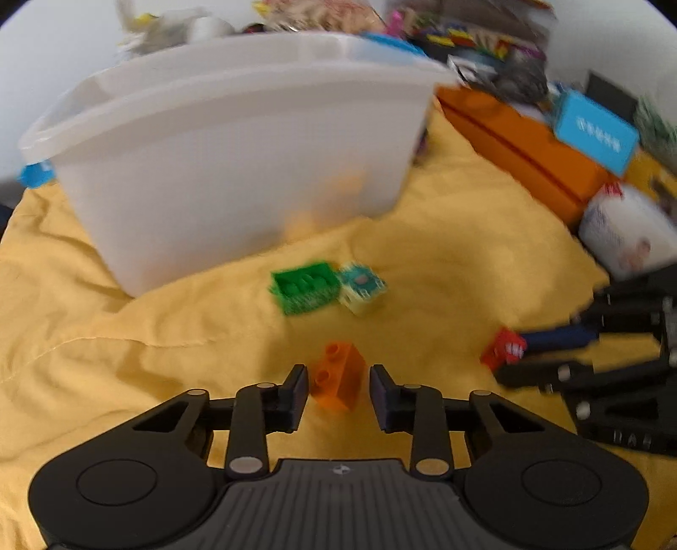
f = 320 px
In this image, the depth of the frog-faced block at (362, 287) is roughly 18.6 centimetres.
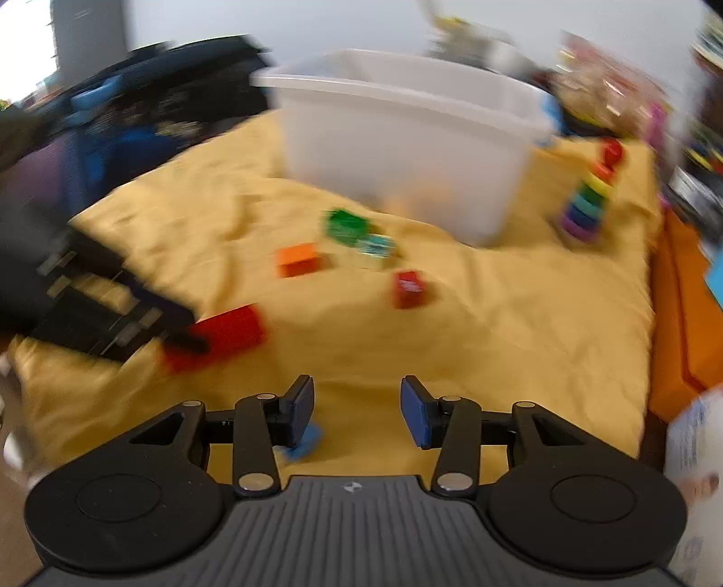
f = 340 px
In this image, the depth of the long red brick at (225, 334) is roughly 20.1 centimetres.
